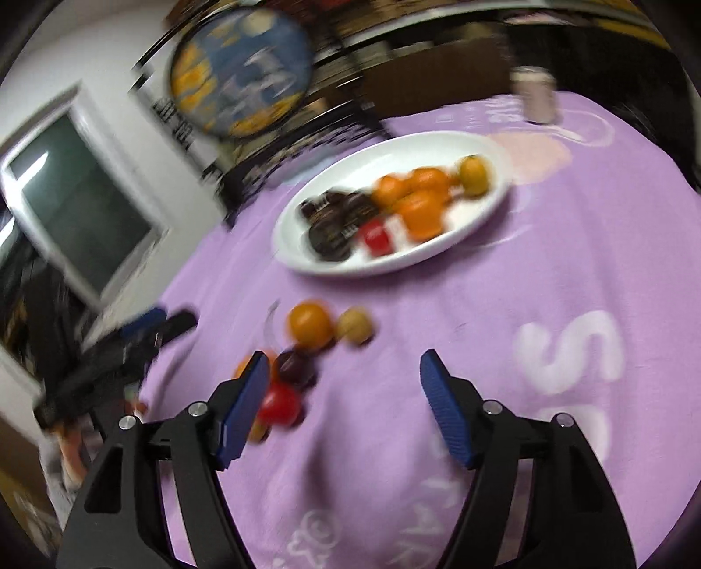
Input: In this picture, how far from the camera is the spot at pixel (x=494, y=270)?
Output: 0.170 meters
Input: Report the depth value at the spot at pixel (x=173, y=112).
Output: 0.385 meters
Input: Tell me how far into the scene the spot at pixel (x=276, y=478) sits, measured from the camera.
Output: 0.138 meters
